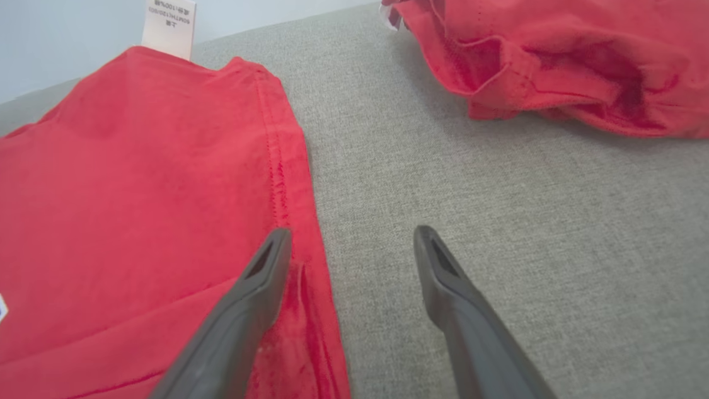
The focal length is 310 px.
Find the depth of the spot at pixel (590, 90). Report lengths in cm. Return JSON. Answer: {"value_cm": 11.6}
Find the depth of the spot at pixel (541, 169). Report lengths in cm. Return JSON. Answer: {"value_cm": 12.1}
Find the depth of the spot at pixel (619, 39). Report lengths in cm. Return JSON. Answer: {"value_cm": 10.7}
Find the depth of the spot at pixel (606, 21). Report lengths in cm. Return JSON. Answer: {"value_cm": 12.0}
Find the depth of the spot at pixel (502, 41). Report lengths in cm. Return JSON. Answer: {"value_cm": 10.5}
